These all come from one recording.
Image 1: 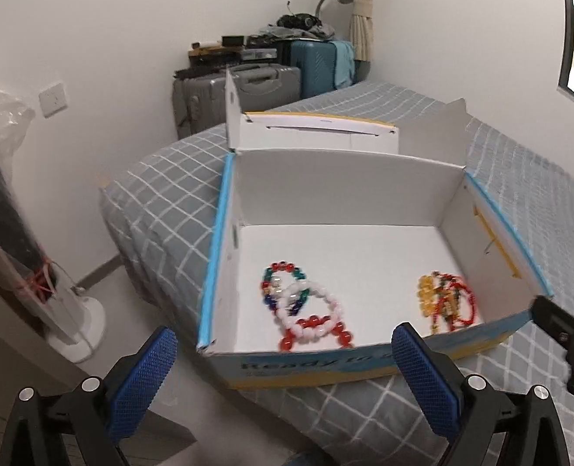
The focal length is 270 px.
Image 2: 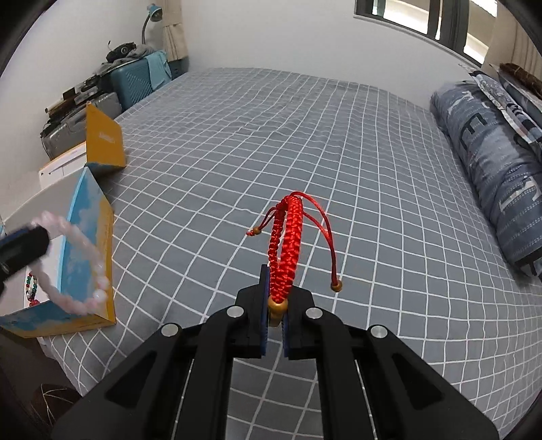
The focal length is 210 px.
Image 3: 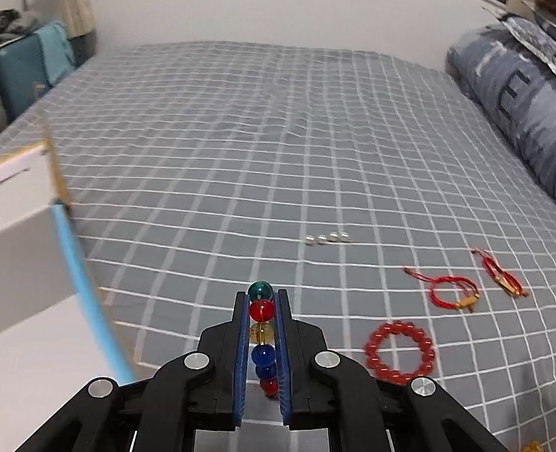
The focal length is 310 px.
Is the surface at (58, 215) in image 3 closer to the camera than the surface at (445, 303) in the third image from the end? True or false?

True

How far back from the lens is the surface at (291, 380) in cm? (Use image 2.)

18.3

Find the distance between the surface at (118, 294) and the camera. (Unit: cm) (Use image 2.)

23.0

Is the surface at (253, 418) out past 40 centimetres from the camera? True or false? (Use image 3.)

False

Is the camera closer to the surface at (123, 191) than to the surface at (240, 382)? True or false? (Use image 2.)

False

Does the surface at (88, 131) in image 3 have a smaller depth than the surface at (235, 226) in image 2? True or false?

False

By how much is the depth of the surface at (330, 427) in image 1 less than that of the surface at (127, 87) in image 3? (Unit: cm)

53.6

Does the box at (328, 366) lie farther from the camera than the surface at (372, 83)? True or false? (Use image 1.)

False

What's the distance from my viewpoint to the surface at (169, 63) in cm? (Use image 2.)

86.2

